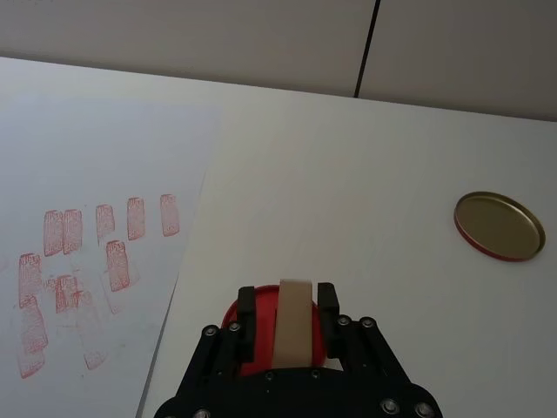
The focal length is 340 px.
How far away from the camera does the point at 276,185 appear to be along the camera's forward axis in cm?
28.8

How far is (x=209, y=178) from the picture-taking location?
28.9cm

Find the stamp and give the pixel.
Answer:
(295, 321)

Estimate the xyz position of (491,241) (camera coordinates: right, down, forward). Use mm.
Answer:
(162, 25, 258)

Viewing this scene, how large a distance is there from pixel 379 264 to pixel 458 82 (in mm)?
226

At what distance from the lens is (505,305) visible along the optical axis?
0.23 metres

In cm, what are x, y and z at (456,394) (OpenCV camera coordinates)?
(10.2, 10.6, 19.4)

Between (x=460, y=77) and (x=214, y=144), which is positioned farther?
(x=460, y=77)

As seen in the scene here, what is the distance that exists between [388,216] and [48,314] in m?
0.25

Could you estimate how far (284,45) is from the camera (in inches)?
13.62

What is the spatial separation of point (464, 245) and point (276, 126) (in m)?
0.19

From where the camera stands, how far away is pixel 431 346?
211mm

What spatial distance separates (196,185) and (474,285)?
0.22 metres

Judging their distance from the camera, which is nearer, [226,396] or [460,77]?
[226,396]

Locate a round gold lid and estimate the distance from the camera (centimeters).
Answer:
(500, 225), 26.8 centimeters

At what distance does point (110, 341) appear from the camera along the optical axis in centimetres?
20.4

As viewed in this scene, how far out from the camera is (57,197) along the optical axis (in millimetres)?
270

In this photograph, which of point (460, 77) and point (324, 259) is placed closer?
point (324, 259)

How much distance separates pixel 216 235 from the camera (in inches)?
10.08
